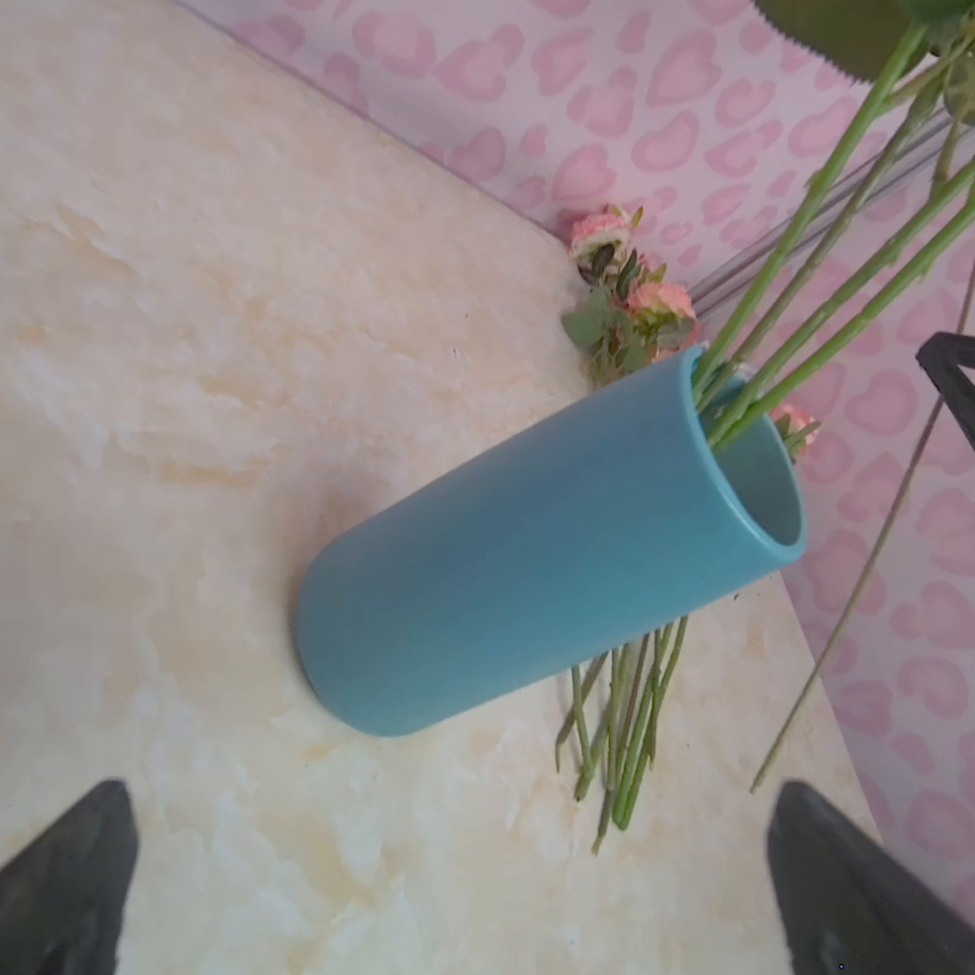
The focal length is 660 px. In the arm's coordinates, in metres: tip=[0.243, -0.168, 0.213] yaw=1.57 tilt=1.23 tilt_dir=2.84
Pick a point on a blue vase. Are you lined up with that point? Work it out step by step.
Blue vase: at (598, 526)
Where the gripper would land, going straight down: (35, 918)
Error right in the image ≈ 0.089 m
Error up in the image ≈ 0.091 m
Image right, in the arm's axes = (cos(yaw), sin(yaw)) = (cos(1.57), sin(1.57)) = (0.001, 1.000)
Image up, in the arm's axes = (-sin(yaw), cos(yaw)) = (-1.000, 0.001)
Move = error right × image right + error up × image up = 0.089 × (0.001, 1.000) + 0.091 × (-1.000, 0.001) = (-0.091, 0.089) m
Target = tip + move = (0.243, -0.168) + (-0.091, 0.089) = (0.152, -0.079) m
Distance to move = √((-0.091)² + 0.089²) = 0.127 m
Lined up (within 0.02 m)? 0.127 ≥ 0.02, so no
